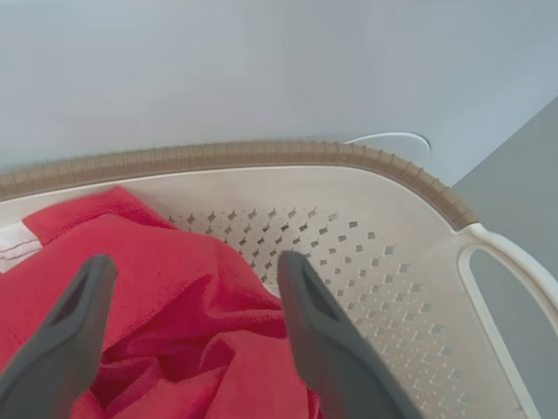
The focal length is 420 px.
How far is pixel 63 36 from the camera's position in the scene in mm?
128

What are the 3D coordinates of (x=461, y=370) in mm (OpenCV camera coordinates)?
(82, 73, 211)

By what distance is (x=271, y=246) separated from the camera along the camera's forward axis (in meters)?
0.263

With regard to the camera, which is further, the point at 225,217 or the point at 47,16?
the point at 225,217

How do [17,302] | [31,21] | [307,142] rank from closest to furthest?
[31,21], [17,302], [307,142]

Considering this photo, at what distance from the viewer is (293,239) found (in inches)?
10.23

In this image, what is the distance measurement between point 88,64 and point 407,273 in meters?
0.181

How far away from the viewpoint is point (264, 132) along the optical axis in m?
0.214

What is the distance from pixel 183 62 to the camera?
0.155 metres

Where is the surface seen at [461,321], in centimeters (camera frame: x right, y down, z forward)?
(8.1, 5.1, 21.0)

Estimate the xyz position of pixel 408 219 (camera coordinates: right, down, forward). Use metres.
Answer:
(0.062, 0.005, 0.221)

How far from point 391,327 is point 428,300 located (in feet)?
0.097

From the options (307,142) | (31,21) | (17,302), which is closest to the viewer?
(31,21)

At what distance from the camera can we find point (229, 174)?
8.77 inches

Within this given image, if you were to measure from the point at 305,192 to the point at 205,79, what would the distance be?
0.094 meters

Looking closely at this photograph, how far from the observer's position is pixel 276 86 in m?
0.186

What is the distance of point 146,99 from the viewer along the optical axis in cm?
16.6

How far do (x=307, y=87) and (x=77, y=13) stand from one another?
0.340 ft

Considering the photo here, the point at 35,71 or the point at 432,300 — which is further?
the point at 432,300

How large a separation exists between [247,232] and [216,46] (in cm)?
12.6

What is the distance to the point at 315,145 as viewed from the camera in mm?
232

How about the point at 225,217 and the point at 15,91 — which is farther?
the point at 225,217
